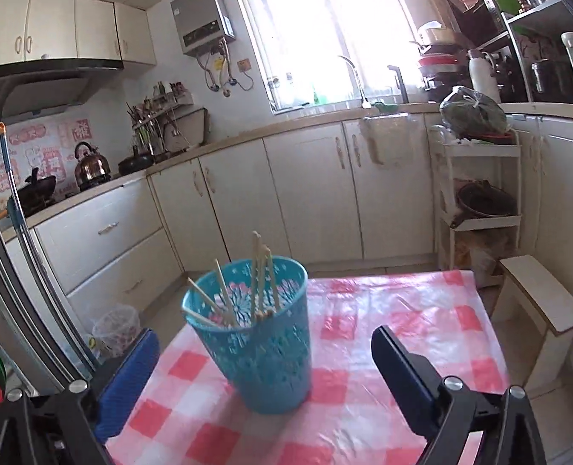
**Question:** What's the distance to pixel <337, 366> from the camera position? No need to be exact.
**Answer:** 0.31 m

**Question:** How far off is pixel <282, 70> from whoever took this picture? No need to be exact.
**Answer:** 1.52 m

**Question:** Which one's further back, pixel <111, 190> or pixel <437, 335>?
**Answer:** Pixel <111, 190>

